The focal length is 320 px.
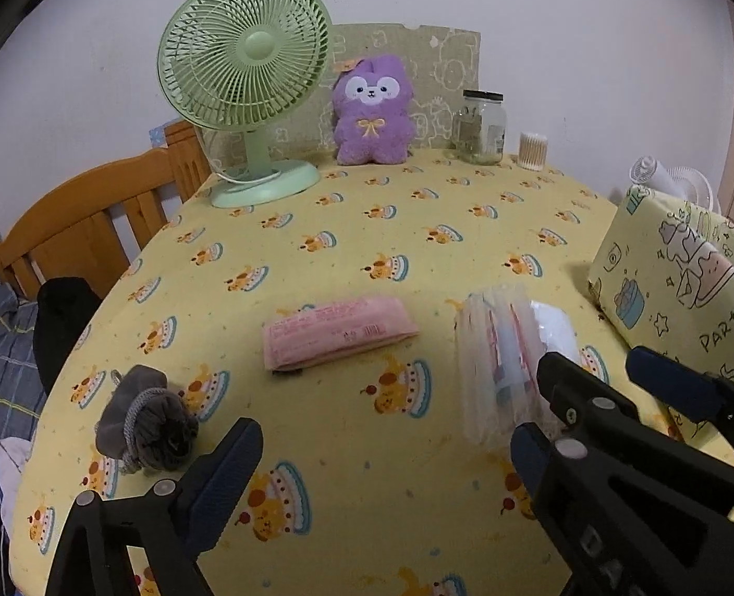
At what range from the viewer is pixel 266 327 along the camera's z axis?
7.83 inches

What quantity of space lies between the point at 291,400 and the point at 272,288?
0.109 metres

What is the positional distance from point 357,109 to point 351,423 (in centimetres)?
49.3

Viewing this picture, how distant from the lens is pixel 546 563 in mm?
81

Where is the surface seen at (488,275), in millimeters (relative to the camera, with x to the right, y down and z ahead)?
(95, -19, 240)

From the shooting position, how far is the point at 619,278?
0.568 ft

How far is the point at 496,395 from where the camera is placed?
0.443ft

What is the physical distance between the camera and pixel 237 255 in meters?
0.292

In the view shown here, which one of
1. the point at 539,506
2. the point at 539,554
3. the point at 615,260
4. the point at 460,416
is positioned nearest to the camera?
the point at 539,506

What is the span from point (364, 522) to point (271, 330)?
12.6 centimetres

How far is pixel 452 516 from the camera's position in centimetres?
10.7

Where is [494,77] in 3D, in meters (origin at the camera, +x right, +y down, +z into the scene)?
(0.251, -0.466, 0.510)

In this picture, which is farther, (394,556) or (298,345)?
(298,345)

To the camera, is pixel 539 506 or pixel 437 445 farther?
pixel 437 445

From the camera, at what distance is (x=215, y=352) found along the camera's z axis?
19.2 cm

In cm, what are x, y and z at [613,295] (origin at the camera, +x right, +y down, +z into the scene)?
(17.5, -0.7, 18.0)

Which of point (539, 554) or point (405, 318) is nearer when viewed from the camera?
point (539, 554)

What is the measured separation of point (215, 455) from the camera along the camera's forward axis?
78 mm

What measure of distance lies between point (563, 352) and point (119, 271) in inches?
36.16

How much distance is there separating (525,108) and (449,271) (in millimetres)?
574

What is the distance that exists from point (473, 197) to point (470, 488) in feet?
1.146

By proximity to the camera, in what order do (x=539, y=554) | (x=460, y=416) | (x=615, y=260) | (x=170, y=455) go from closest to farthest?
(x=539, y=554)
(x=170, y=455)
(x=460, y=416)
(x=615, y=260)

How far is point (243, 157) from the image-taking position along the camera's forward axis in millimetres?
579
